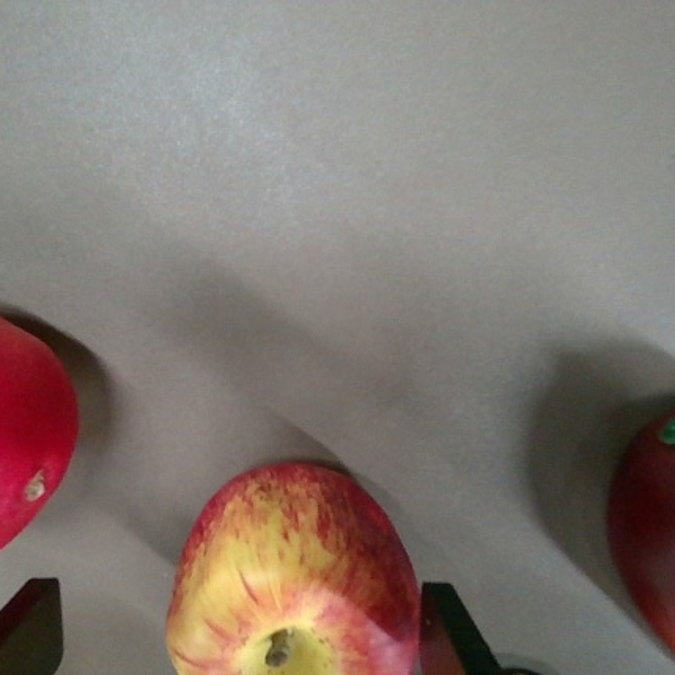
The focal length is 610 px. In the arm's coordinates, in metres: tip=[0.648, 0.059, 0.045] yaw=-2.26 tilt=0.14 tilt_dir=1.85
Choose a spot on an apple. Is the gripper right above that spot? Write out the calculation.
Apple: pixel (295, 606)
Going straight down, the gripper lands at: (240, 614)
Error right in the picture ≈ 0.015 m
Error up in the picture ≈ 0.013 m
Picture right, in the arm's axes = (cos(yaw), sin(yaw)) = (cos(-2.26), sin(-2.26)) = (-0.636, -0.772)
Picture up, in the arm's axes = (-sin(yaw), cos(yaw)) = (0.772, -0.636)
Move = error right × picture right + error up × picture up = 0.015 × (-0.636, -0.772) + 0.013 × (0.772, -0.636) = (0.000, -0.020) m
New position = tip + move = (0.648, 0.059) + (0.000, -0.020) = (0.648, 0.039) m
Distance to move = √(0.000² + (-0.020)²) = 0.02000 m
Lined up (within 0.02 m)? 0.02000 ≥ 0.02, so no
